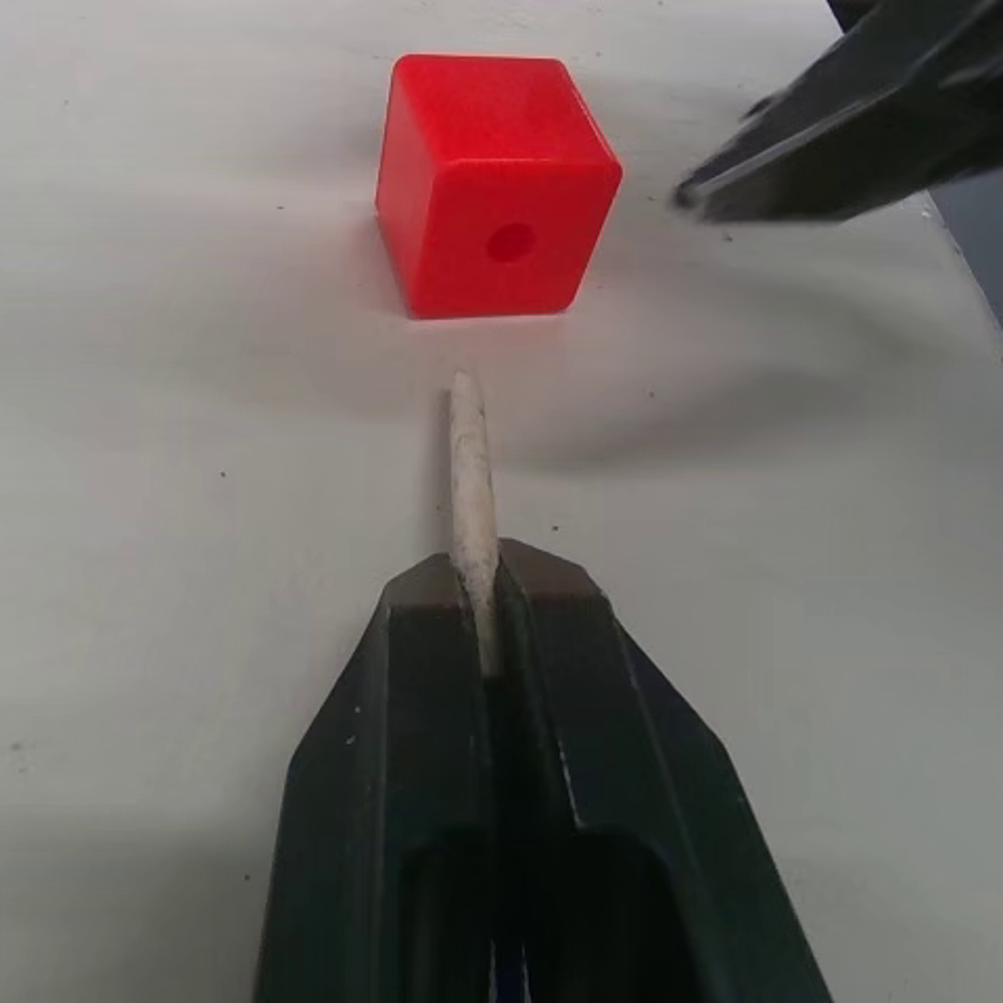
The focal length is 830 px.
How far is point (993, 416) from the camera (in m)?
0.15
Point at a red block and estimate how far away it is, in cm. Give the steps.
Location: (492, 187)
Edge pixels: (498, 57), (498, 316)
Size in the image = 316 − 57 = 259 px
True size ≈ 4.1 cm
Depth = focal length × true size ÷ size in the image = 830 × 4.1 ÷ 259 = 13.1 cm
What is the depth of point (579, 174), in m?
0.12
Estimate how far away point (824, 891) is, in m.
0.09
